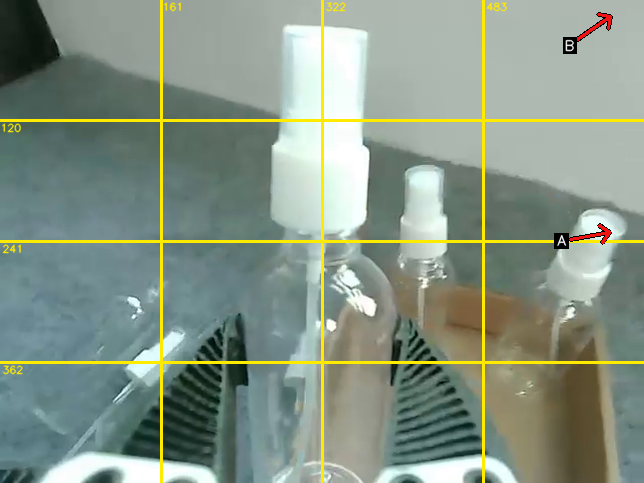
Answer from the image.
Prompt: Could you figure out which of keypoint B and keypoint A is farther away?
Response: keypoint B

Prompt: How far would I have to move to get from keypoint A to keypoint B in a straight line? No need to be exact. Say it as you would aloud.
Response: twenty-one centimetres

